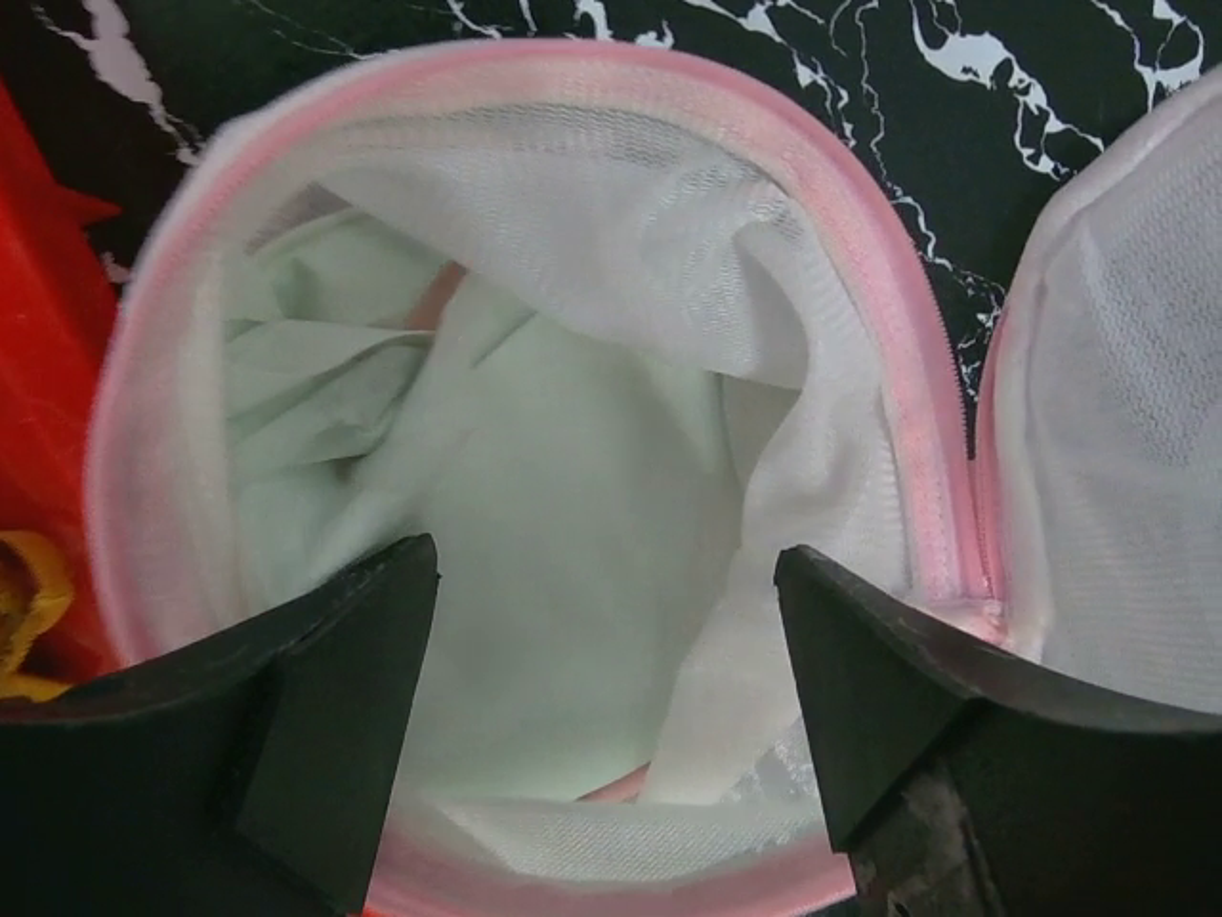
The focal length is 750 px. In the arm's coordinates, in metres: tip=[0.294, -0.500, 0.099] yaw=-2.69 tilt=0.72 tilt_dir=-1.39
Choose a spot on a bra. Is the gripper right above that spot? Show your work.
Bra: at (478, 459)
Where the gripper would land: (574, 523)
Offset right in the image ≈ -0.023 m
Offset up in the image ≈ 0.018 m
Image right, in the arm's axes = (cos(yaw), sin(yaw)) = (cos(-2.69), sin(-2.69)) = (-0.900, -0.436)
Image up, in the arm's axes = (-sin(yaw), cos(yaw)) = (0.436, -0.900)
Move = offset right × image right + offset up × image up = -0.023 × (-0.900, -0.436) + 0.018 × (0.436, -0.900) = (0.029, -0.006) m
New position = tip + move = (0.294, -0.500) + (0.029, -0.006) = (0.323, -0.506) m
Length of the move = √(0.029² + (-0.006)²) = 0.030 m
Lined up (within 0.02 m)? 0.030 ≥ 0.02, so no
